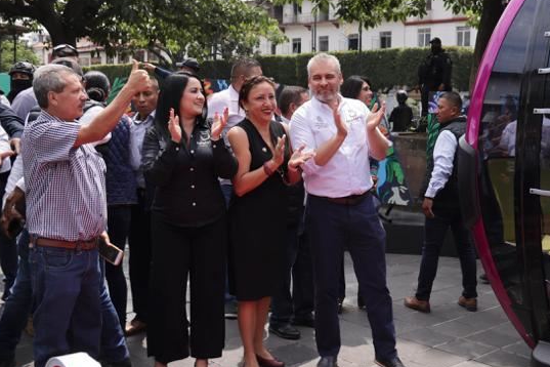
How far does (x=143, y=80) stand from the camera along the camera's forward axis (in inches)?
146

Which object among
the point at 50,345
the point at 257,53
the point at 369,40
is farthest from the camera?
the point at 369,40

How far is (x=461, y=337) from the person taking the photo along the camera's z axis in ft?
17.9

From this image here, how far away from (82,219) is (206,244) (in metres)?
0.74

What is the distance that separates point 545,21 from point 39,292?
3188 mm

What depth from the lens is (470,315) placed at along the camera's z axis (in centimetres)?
605

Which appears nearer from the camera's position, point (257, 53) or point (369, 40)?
point (257, 53)

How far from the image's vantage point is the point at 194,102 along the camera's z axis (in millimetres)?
4318

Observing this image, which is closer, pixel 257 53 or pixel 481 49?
pixel 481 49

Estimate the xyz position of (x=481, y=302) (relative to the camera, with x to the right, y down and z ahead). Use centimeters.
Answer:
(185, 107, 643)

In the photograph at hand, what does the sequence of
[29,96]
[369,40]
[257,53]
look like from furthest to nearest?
[369,40]
[257,53]
[29,96]

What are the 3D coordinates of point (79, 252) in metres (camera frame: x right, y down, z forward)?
(-1.04, 0.37, 4.12)

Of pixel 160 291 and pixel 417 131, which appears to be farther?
pixel 417 131

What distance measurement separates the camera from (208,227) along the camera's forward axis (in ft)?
14.5

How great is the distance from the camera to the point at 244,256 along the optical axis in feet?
15.1

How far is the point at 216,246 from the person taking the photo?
4.46m

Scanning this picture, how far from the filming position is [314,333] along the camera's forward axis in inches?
207

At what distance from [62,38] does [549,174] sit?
16602 mm

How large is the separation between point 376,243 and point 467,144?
87 cm

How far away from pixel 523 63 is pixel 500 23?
1.27ft

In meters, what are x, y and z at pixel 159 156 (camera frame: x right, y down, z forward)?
(-0.65, -0.16, 4.25)

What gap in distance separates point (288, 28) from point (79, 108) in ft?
193

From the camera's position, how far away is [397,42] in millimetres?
53354
